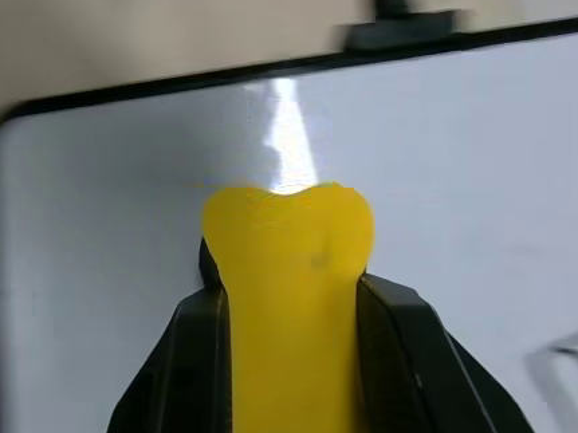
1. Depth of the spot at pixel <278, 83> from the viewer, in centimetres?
~12.4 centimeters
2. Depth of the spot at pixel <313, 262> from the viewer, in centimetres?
~9.7 centimeters
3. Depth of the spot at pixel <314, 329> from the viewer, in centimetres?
~9.2 centimeters
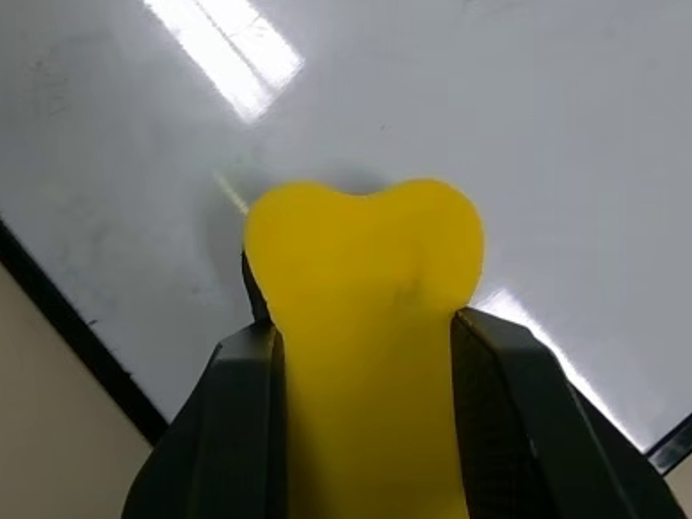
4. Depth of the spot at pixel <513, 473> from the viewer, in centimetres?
~7.3 centimeters
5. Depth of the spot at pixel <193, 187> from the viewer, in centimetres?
~11.4 centimeters
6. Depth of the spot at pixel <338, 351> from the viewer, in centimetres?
~9.5 centimeters
